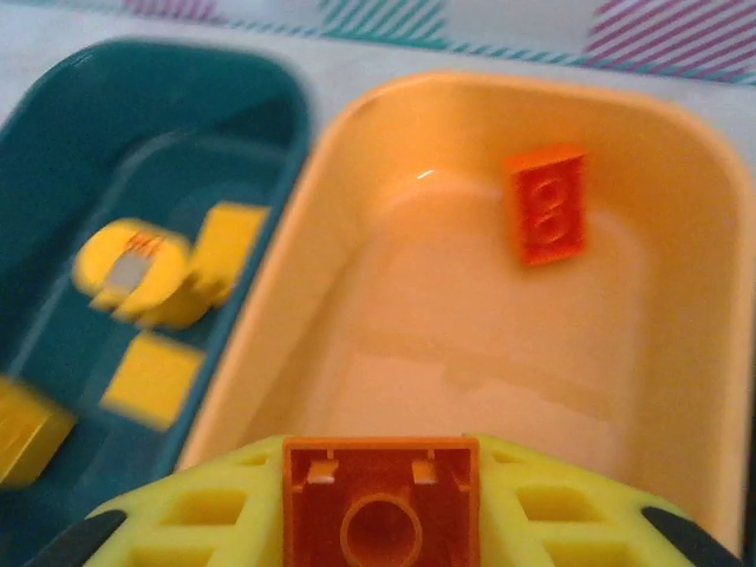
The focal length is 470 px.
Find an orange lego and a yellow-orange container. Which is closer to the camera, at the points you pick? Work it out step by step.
Orange lego: pixel (380, 490), depth ~ 7.1 cm
Yellow-orange container: pixel (310, 284), depth ~ 20.6 cm
Comparison: 7.1 < 20.6
Closer: orange lego
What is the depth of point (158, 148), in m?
0.29
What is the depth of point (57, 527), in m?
0.21
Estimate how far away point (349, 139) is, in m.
0.20
